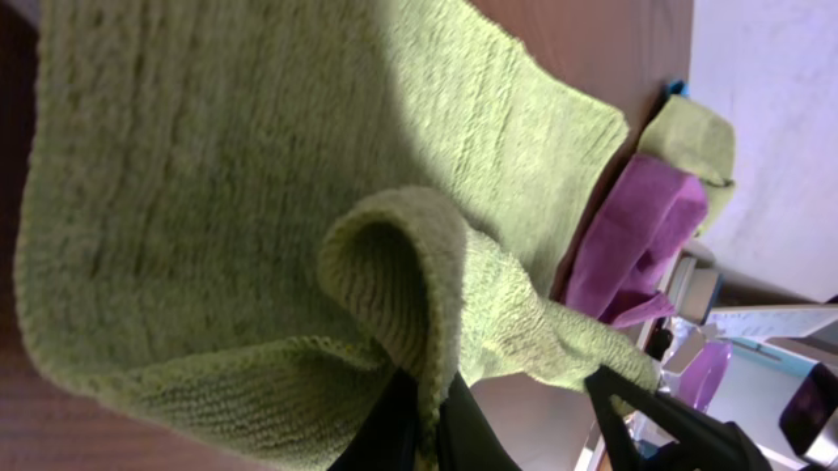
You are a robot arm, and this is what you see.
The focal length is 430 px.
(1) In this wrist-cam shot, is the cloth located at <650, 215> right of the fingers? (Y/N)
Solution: Y.
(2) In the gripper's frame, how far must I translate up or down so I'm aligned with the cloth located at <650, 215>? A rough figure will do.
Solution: The gripper should go 7 centimeters down.
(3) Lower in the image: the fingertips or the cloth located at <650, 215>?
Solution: In the image, the fingertips appear lower than the cloth located at <650, 215>.
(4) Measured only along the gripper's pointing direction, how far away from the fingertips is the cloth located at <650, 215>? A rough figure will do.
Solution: The cloth located at <650, 215> is 26 centimeters ahead.
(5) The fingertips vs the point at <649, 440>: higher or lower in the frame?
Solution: In the frame, the fingertips appear higher than the point at <649, 440>.
